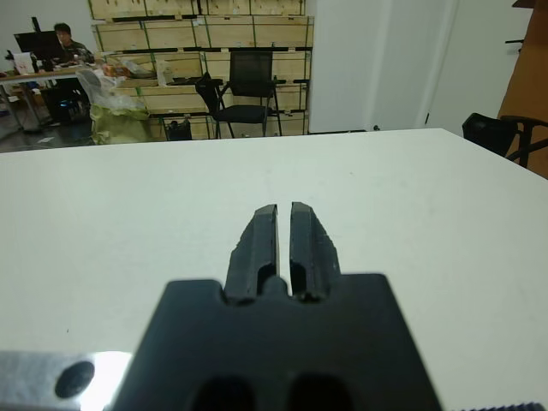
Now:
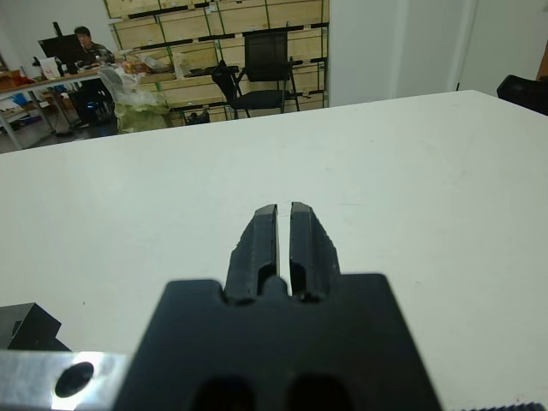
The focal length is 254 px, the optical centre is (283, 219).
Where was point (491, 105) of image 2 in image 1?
[457, 145]
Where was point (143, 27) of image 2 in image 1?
[127, 32]
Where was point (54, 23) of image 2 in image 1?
[33, 18]
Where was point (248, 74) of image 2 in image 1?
[232, 88]
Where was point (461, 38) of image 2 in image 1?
[432, 73]
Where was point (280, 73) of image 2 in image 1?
[264, 90]
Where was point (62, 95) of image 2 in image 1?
[33, 91]
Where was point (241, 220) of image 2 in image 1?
[230, 245]
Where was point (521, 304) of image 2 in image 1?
[481, 335]
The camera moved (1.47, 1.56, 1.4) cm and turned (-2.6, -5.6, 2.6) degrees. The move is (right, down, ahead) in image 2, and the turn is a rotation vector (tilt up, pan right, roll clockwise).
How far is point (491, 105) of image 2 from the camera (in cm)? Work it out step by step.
In image 1: (457, 145)
Lens distortion: small
Without the rotation = (457, 145) rotated by (2.6, 5.6, -2.6) degrees = (495, 117)
Disparity in y = 117 - 105 = 12 px
Pixels from centre = 117 - 219 = -102 px
Depth = (focal length × move down - pixels from centre × move ahead) / disparity = (254 × 1.56 - (-102) × 1.4) / 12 = (396.24 - (-142.8)) / 12 = 539.04 / 12 = 44.9 cm
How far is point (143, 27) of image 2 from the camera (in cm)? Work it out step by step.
In image 1: (127, 32)
Lens distortion: small
Without the rotation = (127, 32) rotated by (2.6, 5.6, -2.6) degrees = (147, 31)
Disparity in x = 147 - 143 = 4 px, too small to triangulate
Estimated depth ≈ 192.7 cm
